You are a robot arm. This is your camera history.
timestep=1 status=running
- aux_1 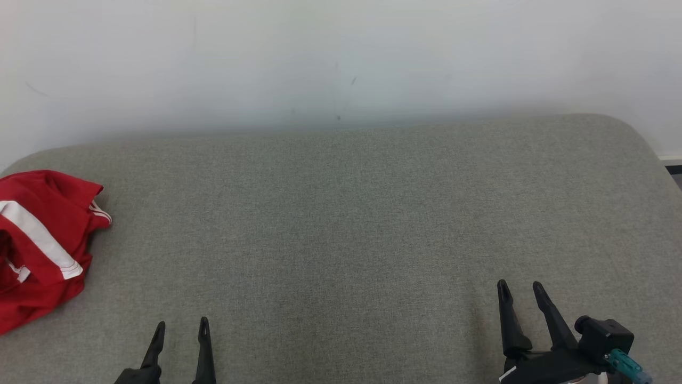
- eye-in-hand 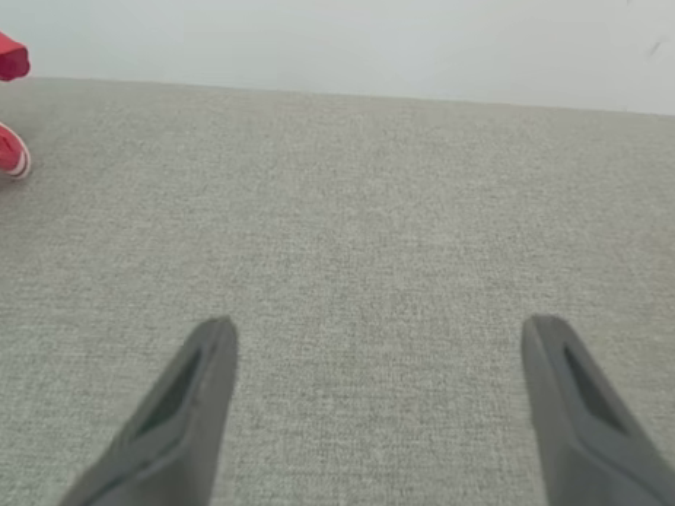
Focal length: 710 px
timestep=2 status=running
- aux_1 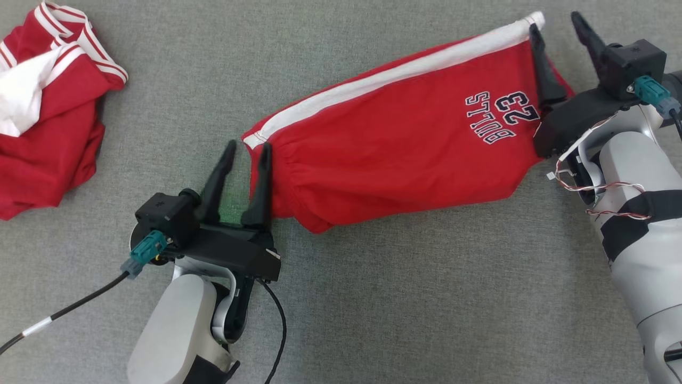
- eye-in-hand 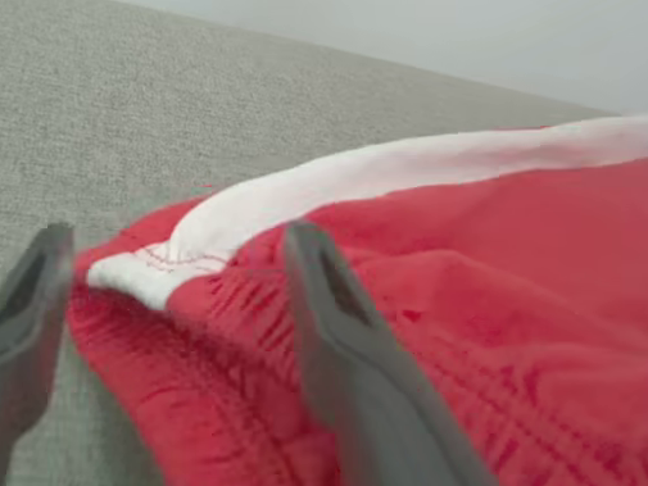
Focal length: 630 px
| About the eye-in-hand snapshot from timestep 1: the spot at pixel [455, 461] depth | 0.21m |
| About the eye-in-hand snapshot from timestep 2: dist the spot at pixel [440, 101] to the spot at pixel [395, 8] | 0.23m |
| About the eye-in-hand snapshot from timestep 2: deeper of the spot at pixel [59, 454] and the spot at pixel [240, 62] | the spot at pixel [240, 62] |
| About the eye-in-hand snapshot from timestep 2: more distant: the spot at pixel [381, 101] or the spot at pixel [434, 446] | the spot at pixel [381, 101] |
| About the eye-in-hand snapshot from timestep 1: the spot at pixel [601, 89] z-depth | 0.64m |
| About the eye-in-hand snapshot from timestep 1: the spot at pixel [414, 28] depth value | 0.63m |
